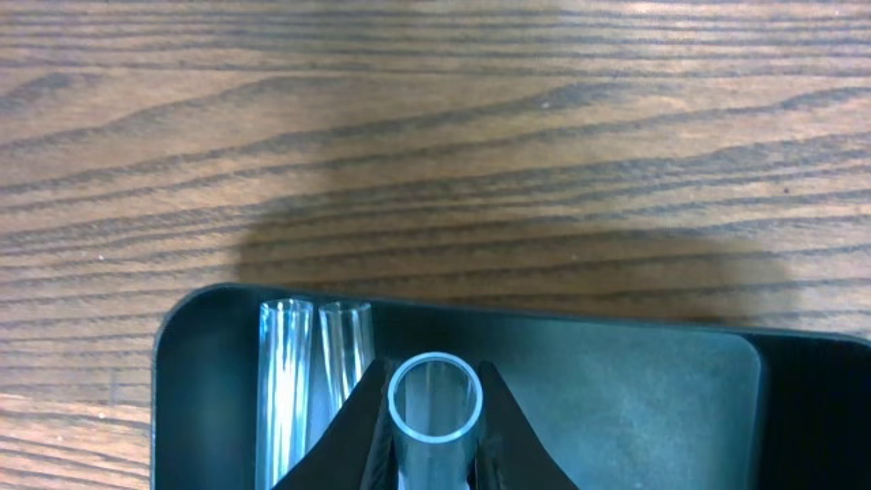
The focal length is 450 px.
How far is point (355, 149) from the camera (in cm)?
15.0
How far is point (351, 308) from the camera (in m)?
0.14
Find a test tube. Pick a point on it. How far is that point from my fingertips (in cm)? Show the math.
Where the fingertips would meet: pixel (438, 381), depth ≈ 9.8 cm
Test tube: pixel (286, 313), depth ≈ 14.0 cm
Forward = object depth − fingertip depth = 14.0 − 9.8 = 4.2 cm
Right of the fingertips ≈ -4.7 cm
Down from the fingertips ≈ -0.9 cm
Straight-line distance = √(forward² + right² + down²) = √(4.2² + (-4.7)² + (-0.9)²) = 6.4 cm
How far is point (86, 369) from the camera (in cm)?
16.4
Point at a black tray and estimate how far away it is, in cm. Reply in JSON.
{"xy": [640, 394], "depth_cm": 14.3}
